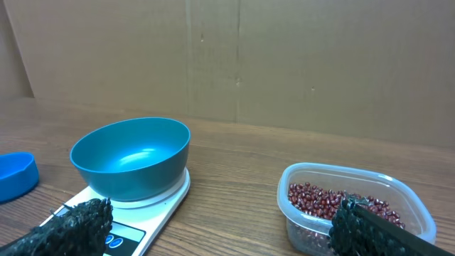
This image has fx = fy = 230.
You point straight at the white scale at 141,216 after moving 116mm to the left and 170mm down.
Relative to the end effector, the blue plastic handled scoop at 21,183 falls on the left.
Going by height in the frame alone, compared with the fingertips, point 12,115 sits higher.
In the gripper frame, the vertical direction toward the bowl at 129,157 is down.
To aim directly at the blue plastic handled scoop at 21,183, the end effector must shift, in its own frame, down.
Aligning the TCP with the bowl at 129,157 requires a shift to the left.
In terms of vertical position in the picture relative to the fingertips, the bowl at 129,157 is further up.
